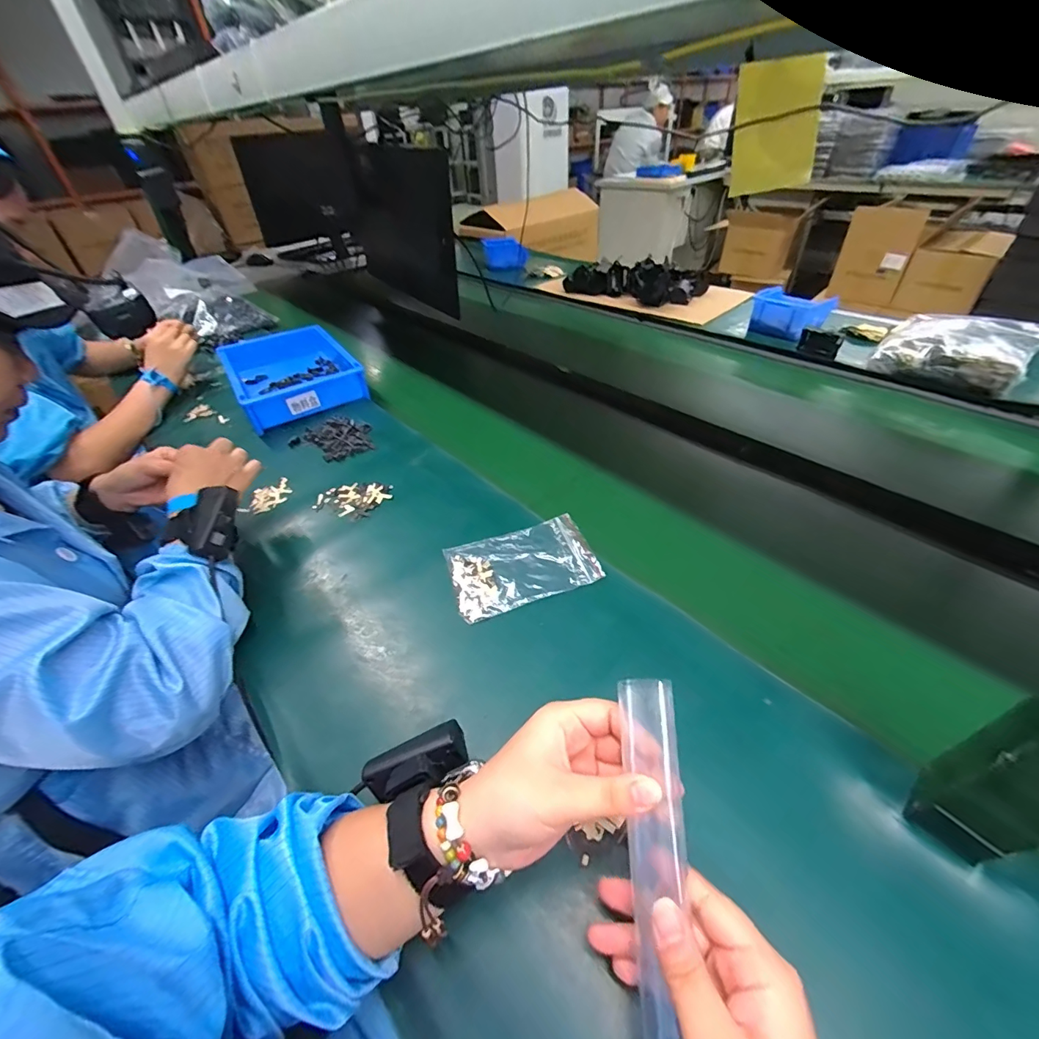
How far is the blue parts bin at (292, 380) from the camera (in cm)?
78.9
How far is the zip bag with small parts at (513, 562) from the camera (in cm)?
49.6
